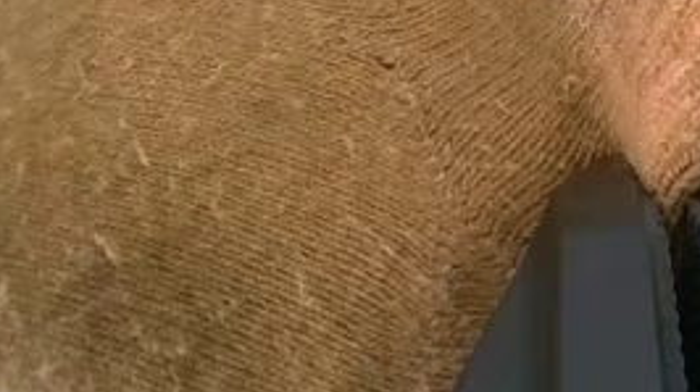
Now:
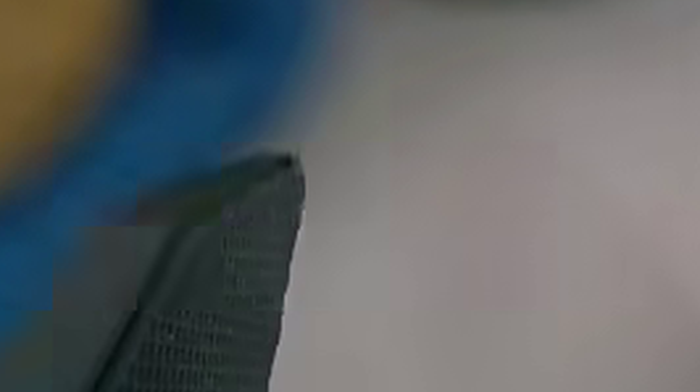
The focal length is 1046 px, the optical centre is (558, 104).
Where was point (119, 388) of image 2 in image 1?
on the gripper
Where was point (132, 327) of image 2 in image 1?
on the gripper
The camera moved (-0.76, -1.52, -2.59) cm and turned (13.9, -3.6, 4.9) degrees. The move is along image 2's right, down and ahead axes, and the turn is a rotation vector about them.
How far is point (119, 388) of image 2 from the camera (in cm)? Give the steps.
Same point in image 1: it moves with the camera, so can't triangulate
Estimated depth ~ 6.3 cm
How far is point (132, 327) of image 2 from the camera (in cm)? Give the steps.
Same point in image 1: it moves with the camera, so can't triangulate
Estimated depth ~ 6.6 cm
